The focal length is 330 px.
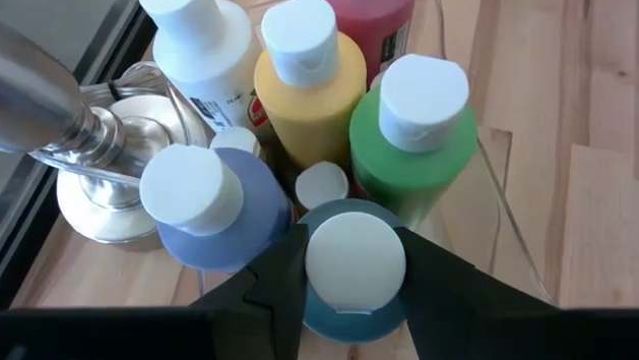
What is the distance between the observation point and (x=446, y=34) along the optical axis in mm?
309

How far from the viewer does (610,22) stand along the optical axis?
29.3 cm

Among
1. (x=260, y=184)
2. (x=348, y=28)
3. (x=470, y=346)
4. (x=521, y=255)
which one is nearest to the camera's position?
(x=470, y=346)

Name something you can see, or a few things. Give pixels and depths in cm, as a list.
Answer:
- teal bottle (355, 270): 8.9 cm
- tray (501, 216): 24.9 cm
- bottles (297, 87): 13.4 cm

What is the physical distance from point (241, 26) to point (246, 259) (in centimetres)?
10.7

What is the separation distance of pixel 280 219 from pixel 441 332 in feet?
0.249

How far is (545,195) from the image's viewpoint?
250mm

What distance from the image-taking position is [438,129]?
0.349 ft

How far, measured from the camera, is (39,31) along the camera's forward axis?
0.393m

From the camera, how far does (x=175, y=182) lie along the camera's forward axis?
10.2cm

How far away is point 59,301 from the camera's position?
0.267 m

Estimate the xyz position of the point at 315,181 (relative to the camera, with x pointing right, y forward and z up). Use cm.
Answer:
(-0.2, 16.5, -0.1)

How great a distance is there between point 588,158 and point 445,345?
26.7cm

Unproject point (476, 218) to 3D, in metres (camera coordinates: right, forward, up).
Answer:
(0.121, 0.251, -0.029)

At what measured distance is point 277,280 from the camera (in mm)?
68

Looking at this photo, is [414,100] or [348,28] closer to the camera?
[414,100]

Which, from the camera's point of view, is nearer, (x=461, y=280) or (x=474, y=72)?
(x=461, y=280)

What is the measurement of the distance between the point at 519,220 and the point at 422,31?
19.3 cm
